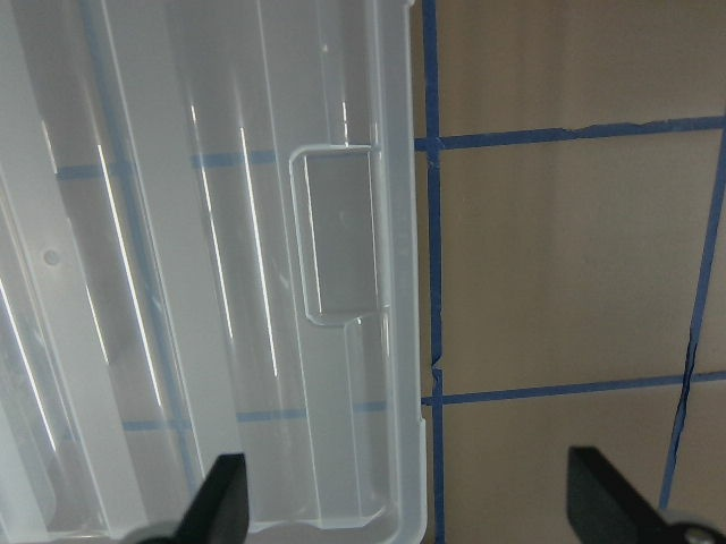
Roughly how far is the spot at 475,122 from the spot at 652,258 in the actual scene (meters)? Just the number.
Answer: 0.200
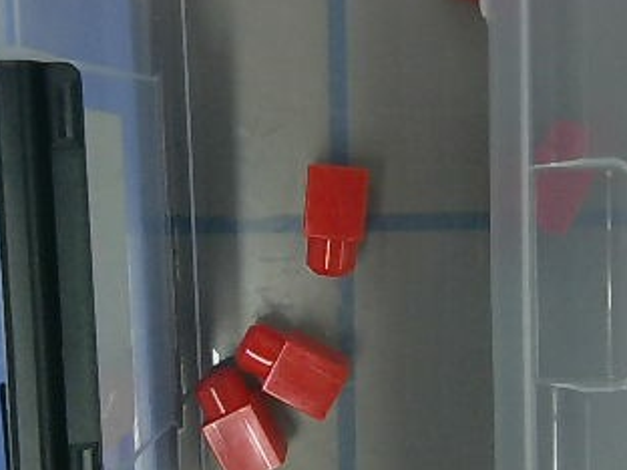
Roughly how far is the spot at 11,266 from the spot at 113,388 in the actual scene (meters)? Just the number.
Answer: 0.077
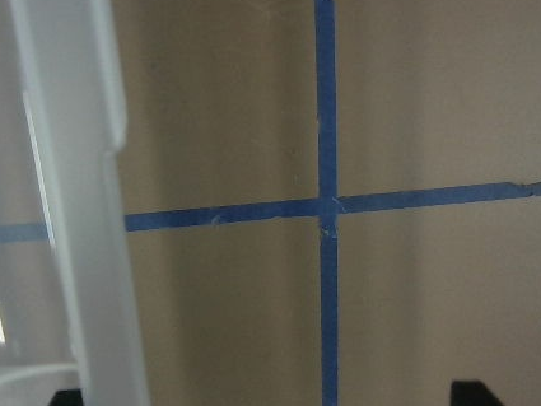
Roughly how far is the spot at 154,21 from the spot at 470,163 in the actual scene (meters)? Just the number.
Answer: 0.184
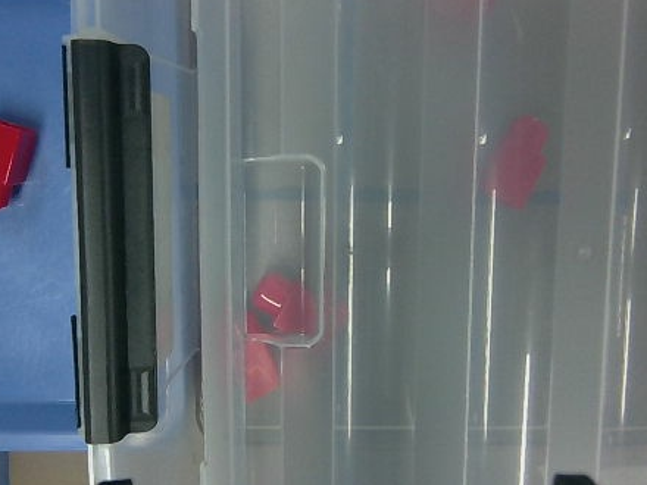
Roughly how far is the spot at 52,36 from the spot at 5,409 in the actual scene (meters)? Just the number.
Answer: 0.256
